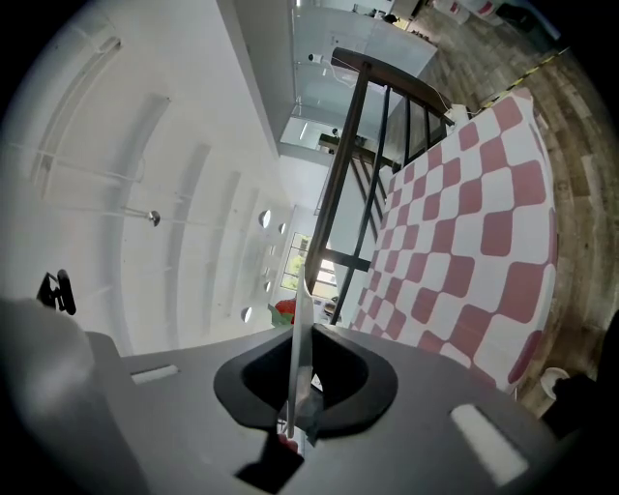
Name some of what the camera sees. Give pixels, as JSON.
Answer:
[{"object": "strawberry", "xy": [281, 308]}, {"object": "checked cloth", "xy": [464, 242]}, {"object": "plate", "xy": [301, 300]}]

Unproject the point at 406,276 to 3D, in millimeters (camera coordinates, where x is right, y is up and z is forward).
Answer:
(294, -80, 401)

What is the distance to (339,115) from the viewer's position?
10.075 feet

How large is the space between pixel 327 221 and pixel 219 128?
2839 mm

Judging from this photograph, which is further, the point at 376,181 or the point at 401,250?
the point at 376,181

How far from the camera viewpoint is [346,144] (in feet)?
2.269

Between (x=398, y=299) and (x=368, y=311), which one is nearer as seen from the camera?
(x=398, y=299)

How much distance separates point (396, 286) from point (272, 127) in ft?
10.137

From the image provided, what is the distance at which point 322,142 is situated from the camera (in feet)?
6.667

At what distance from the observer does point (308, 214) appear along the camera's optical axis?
5.944 metres

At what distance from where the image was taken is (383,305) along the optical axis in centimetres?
47.4

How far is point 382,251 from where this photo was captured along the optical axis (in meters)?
0.584

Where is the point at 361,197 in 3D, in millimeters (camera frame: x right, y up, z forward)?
(789, 828, 2166)

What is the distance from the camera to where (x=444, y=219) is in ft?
0.977

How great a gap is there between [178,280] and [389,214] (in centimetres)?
390.4

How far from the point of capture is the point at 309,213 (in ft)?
19.481

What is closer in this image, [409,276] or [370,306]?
[409,276]

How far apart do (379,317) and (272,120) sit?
3.093 m
